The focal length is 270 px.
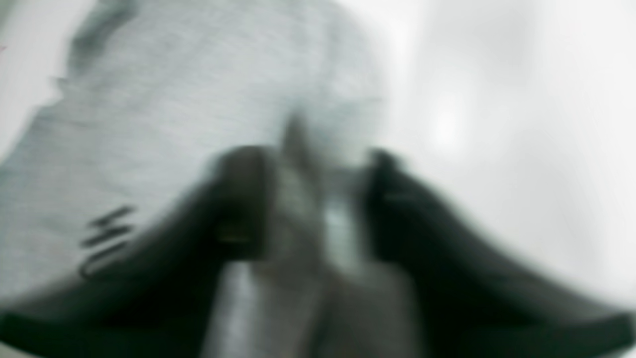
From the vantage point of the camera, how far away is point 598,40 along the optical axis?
112 mm

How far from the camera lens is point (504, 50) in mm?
126

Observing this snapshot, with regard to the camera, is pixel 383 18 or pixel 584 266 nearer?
pixel 584 266

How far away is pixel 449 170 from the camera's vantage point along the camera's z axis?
0.124m

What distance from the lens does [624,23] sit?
0.360ft

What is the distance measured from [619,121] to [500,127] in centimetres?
4.1

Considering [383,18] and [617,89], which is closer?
[617,89]

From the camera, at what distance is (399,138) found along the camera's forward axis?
0.132 m

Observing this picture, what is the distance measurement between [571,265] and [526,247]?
0.015 m

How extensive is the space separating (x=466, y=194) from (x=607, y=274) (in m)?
0.054

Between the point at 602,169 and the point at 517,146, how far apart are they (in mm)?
29

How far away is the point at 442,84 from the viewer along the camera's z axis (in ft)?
0.437

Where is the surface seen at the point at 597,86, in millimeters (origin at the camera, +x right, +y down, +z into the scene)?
(114, -38, 109)

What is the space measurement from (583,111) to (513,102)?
0.081 feet

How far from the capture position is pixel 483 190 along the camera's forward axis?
118mm

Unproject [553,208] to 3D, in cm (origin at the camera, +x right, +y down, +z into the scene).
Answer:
(9.3, 1.1, 10.7)

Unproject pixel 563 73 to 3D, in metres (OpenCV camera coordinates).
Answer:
(0.104, -0.045, 0.114)

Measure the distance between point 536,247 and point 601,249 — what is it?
2.0 centimetres

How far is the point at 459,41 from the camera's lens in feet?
0.441

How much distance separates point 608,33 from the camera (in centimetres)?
11.1
